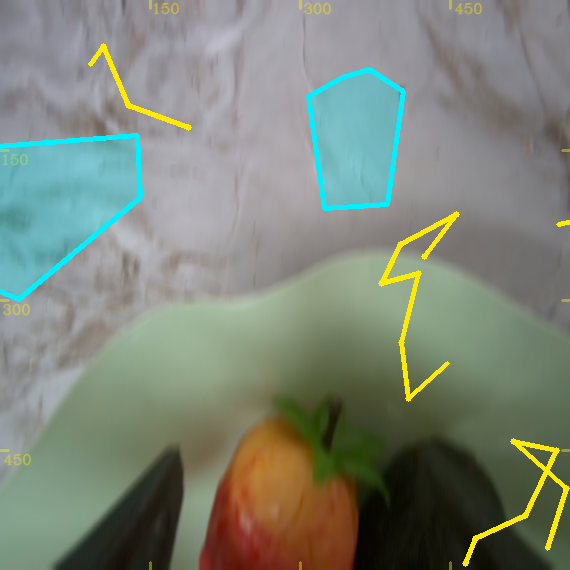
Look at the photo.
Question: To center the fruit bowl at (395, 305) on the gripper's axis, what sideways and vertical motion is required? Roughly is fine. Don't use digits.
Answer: Right by three centimetres / up by four centimetres.

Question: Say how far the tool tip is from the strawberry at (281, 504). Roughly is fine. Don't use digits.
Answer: One centimetre.

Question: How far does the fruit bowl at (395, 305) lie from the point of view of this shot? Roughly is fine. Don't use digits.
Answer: Nine centimetres.

